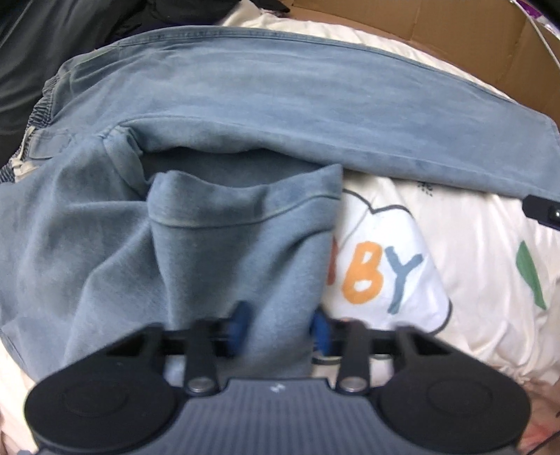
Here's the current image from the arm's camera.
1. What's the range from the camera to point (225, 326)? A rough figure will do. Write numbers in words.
ninety-five millimetres
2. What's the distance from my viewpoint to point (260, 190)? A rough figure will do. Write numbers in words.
one hundred fifty millimetres
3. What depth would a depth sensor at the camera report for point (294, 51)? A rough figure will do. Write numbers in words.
two hundred fifty-two millimetres
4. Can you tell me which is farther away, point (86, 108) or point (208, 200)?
point (86, 108)
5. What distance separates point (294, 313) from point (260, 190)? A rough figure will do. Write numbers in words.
seventy-two millimetres
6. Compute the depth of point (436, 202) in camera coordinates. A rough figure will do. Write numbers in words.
one hundred eighty-four millimetres
